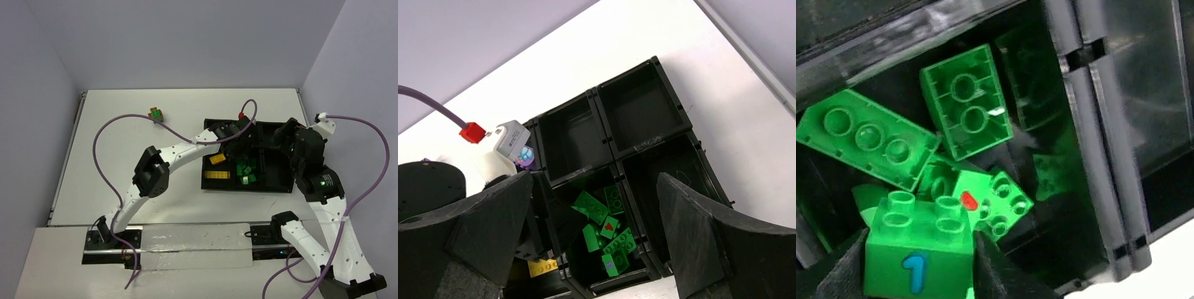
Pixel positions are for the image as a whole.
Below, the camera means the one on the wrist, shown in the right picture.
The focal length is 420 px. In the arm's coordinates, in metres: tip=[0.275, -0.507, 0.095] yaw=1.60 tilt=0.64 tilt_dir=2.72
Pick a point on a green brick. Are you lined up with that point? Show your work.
Green brick: at (917, 248)
Going straight down, the gripper lands at: (920, 236)
Offset right in the picture ~ -0.006 m
Offset up in the picture ~ 0.005 m, ignoring height (the point only appears below the landing spot because of the viewpoint)
Picture right, in the arm's axes = (cos(yaw), sin(yaw)) = (cos(1.60), sin(1.60)) = (-0.029, 1.000)
Picture up, in the arm's axes = (-sin(yaw), cos(yaw)) = (-1.000, -0.029)
Move = offset right * picture right + offset up * picture up = -0.006 * (-0.029, 1.000) + 0.005 * (-1.000, -0.029) = (-0.005, -0.006) m
Goal = tip + move = (0.275, -0.507) + (-0.005, -0.006) = (0.270, -0.513) m
Length of the move = sqrt((-0.005)**2 + (-0.006)**2) = 0.008 m
Lined up (within 0.02 m)? 0.008 < 0.02, so yes
